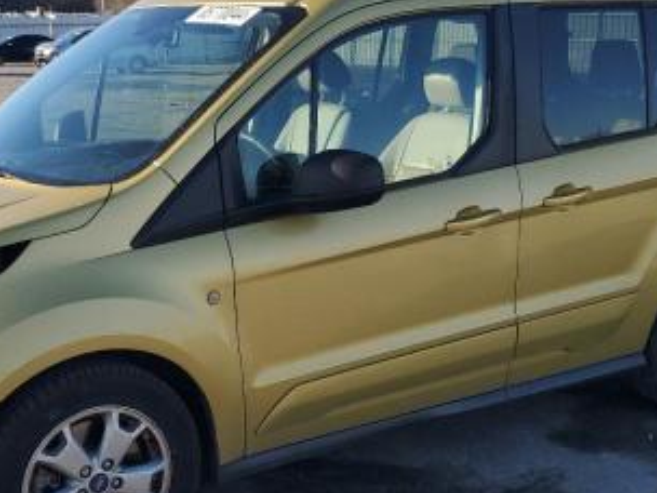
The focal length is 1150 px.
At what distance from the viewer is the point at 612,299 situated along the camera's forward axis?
5069 mm

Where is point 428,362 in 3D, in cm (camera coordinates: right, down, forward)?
(38, 45, 445)

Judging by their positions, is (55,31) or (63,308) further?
(55,31)

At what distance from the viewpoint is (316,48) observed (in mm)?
4134

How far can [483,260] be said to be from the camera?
452 cm

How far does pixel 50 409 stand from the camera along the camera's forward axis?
3.55 meters

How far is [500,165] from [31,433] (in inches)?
83.7

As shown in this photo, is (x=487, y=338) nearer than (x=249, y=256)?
No

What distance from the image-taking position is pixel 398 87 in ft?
14.5

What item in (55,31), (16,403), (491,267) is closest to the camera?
(16,403)

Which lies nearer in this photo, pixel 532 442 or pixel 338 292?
pixel 338 292

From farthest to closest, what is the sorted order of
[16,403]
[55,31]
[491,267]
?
[55,31], [491,267], [16,403]

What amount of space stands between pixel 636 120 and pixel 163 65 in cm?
210

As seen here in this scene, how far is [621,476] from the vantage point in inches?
191

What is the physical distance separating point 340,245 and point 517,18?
4.30 ft

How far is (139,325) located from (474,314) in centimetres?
148

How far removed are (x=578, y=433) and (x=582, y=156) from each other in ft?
4.33

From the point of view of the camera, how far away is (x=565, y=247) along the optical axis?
4.81 m

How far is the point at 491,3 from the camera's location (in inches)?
184

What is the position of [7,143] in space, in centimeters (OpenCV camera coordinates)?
(-128, -41, 457)

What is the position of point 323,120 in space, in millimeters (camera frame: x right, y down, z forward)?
(-22, -457, 4208)

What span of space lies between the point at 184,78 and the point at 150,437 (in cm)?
133

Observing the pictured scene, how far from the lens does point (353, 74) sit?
4.27 metres
